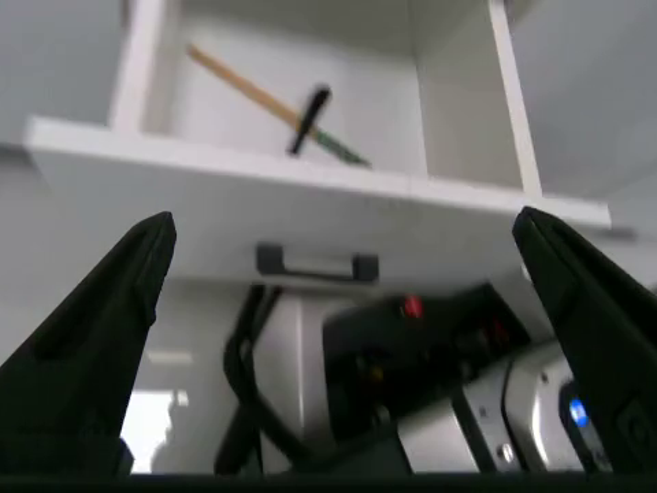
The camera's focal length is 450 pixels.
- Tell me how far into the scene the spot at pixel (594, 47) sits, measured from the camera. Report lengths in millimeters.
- 513 mm
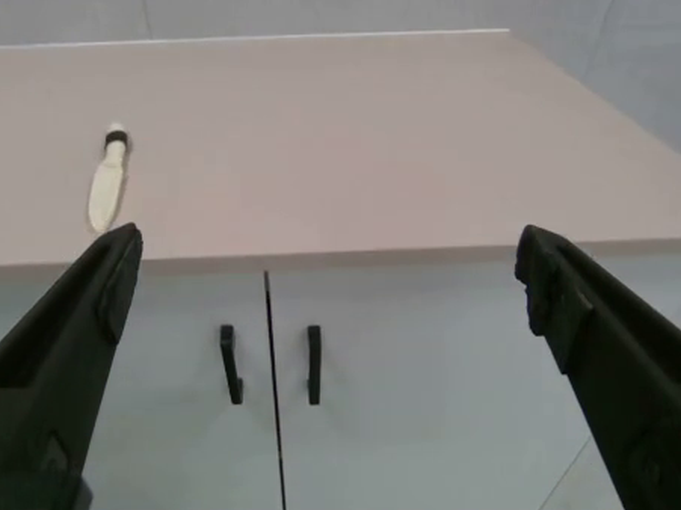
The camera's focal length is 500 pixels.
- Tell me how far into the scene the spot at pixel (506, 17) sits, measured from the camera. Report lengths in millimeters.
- 908 mm
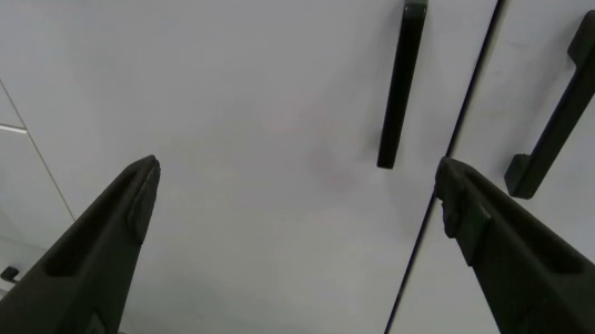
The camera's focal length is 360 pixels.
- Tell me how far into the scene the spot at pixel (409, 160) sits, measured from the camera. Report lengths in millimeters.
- 257 mm
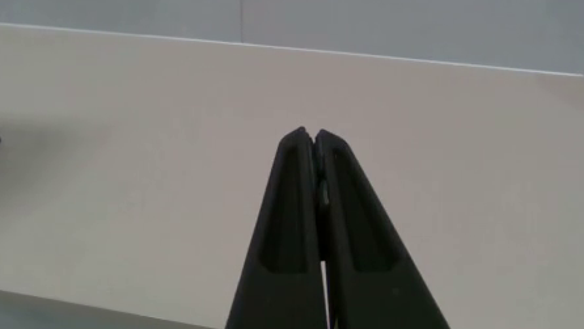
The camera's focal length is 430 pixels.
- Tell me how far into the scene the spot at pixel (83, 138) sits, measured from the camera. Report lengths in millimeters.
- 489 mm
